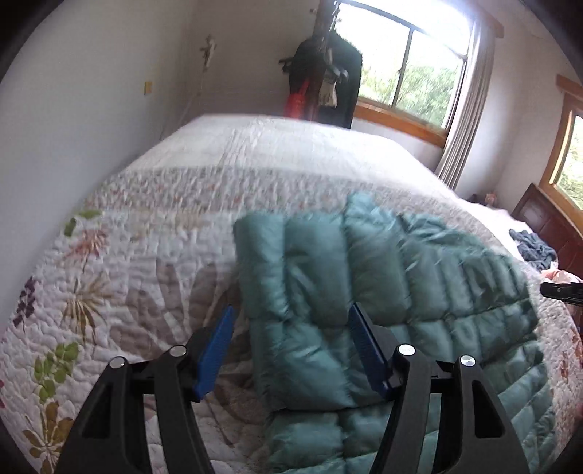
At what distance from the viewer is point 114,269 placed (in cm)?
20.9

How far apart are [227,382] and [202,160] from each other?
18.17 inches

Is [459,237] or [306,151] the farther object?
[306,151]

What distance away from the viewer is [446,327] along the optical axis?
0.164 metres

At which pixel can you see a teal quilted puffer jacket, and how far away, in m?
(382,277), 0.181 m

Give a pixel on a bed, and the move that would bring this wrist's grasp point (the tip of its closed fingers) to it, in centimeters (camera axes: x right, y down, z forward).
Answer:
(152,261), offset (-16.3, -1.8, 9.8)

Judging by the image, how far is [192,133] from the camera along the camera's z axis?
63.6 centimetres

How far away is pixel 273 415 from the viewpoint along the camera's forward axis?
0.119 metres

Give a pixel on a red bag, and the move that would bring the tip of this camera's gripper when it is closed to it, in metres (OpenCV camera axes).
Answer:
(296, 105), offset (0.035, -1.000, 1.171)

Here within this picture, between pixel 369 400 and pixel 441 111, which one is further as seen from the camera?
pixel 441 111

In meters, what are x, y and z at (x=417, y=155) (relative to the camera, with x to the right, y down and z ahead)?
(1.222, -0.887, 1.772)

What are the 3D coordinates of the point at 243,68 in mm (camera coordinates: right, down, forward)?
(-346, -1314, 1219)

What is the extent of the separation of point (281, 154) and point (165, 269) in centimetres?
42.3

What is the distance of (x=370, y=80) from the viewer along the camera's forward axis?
1421 mm

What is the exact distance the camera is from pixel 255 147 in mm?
553

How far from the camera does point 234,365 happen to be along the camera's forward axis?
163 mm

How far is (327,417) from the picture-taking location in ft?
0.393

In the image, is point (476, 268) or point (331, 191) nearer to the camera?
point (476, 268)

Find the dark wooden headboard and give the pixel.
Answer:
(546, 222)

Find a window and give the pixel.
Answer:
(407,65)

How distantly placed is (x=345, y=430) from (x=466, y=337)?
149mm

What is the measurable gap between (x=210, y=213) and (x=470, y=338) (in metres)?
0.362
